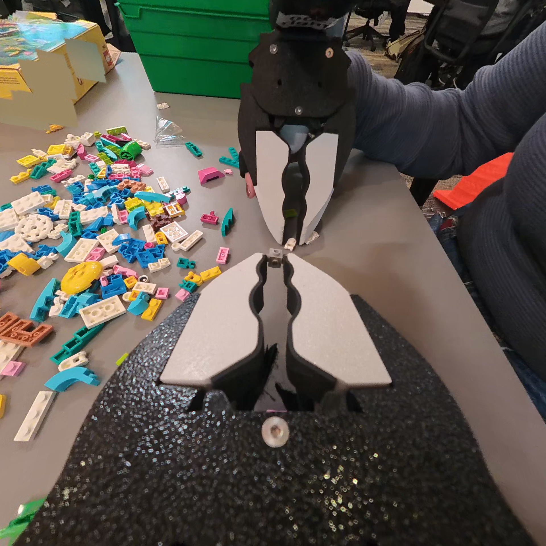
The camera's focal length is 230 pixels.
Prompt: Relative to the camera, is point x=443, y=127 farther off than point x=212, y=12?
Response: No

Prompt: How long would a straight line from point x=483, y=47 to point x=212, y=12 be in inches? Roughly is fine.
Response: Around 89 in.

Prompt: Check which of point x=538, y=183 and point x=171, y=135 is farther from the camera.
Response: Point x=171, y=135, I'd say.

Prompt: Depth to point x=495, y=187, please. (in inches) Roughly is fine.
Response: Around 11 in.

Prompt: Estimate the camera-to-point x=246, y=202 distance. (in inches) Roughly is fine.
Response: Depth: 10 in.

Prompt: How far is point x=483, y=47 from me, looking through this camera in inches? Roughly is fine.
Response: About 61 in.

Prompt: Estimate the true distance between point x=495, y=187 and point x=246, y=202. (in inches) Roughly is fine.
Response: roughly 12 in

